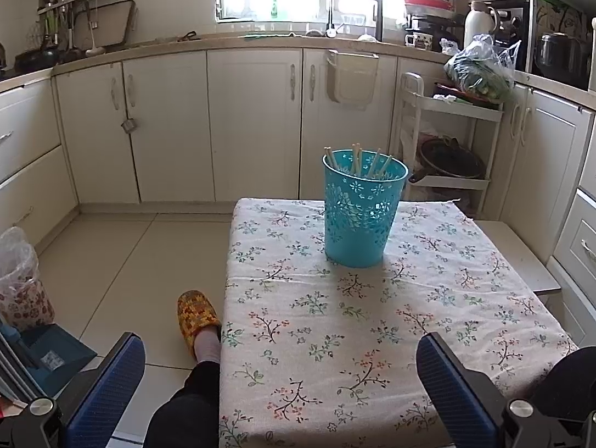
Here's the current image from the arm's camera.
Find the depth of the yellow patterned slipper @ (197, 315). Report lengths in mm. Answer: 836
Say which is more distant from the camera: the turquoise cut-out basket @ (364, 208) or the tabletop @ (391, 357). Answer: turquoise cut-out basket
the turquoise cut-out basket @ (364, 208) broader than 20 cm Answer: nope
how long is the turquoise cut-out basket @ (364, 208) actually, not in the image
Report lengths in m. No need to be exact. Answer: 0.20
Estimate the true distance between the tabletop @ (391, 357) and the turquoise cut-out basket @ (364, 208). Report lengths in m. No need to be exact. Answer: 0.21
